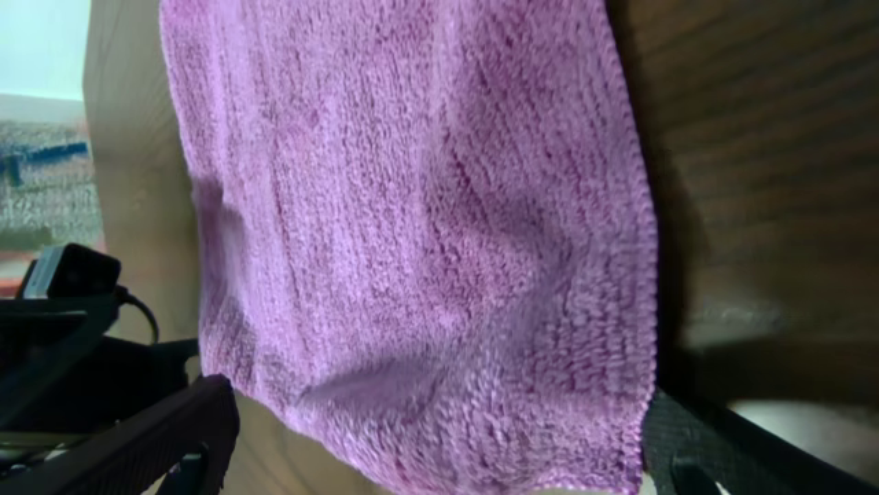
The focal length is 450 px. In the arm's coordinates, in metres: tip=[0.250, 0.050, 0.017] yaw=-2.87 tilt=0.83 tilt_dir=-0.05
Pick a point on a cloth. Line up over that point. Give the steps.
Cloth: at (422, 194)
Spot straight below the gripper: (478, 386)
Offset right in the picture: about -0.039 m
Offset up in the picture: about 0.042 m
Picture right, in the arm's axes = (cos(yaw), sin(yaw)) = (cos(-2.87), sin(-2.87)) = (-0.963, -0.268)
Picture up, in the arm's axes = (-sin(yaw), cos(yaw)) = (0.268, -0.963)
Move = offset right * picture right + offset up * picture up = -0.039 * (-0.963, -0.268) + 0.042 * (0.268, -0.963) = (0.049, -0.030) m
Target = tip + move = (0.250, 0.050) + (0.049, -0.030) = (0.299, 0.020) m
Length of the move = sqrt(0.049^2 + (-0.030)^2) = 0.057 m
Lined up already (within 0.02 m)? 0.057 >= 0.02, so no
